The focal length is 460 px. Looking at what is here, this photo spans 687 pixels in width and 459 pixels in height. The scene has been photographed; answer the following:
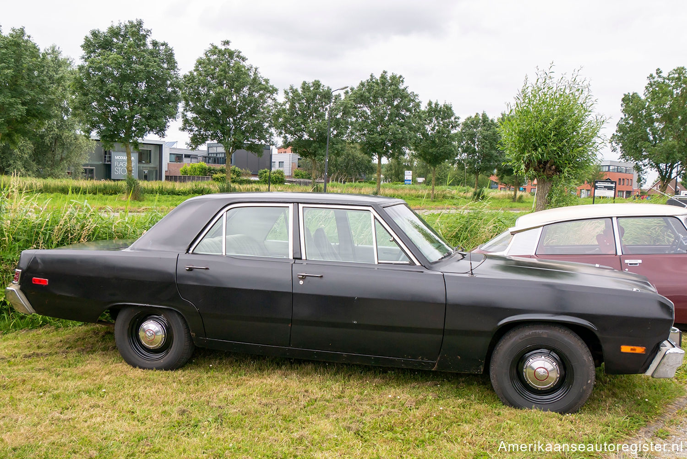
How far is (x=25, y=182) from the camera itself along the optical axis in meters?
7.51

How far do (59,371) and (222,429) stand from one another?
1.89 m

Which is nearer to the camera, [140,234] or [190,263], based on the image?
[190,263]

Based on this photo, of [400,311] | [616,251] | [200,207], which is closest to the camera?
[400,311]

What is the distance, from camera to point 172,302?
385cm

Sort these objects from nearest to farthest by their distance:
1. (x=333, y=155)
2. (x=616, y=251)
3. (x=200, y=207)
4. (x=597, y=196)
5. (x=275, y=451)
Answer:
(x=275, y=451), (x=200, y=207), (x=616, y=251), (x=597, y=196), (x=333, y=155)

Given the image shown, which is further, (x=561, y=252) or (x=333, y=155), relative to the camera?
(x=333, y=155)

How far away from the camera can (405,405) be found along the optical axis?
11.4 feet

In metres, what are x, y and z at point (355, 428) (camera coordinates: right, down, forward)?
(0.08, 1.34, 3.13)

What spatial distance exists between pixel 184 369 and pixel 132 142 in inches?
1066

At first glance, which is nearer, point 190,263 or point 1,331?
point 190,263

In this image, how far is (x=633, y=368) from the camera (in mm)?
3234

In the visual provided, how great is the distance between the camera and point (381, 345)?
3523 millimetres

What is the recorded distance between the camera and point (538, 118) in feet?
31.1

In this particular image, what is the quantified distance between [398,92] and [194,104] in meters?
14.8

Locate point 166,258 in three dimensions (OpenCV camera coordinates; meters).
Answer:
(-1.48, 0.25, 3.89)

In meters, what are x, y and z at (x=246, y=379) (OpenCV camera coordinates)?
(-0.81, 1.26, 3.89)

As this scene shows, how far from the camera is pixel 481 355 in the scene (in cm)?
339

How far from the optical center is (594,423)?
3166 mm

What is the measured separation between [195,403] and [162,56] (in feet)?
92.2

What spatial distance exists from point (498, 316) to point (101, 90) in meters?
27.6

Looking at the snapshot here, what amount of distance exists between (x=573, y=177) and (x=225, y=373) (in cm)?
881

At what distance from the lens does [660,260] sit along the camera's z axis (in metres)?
4.93
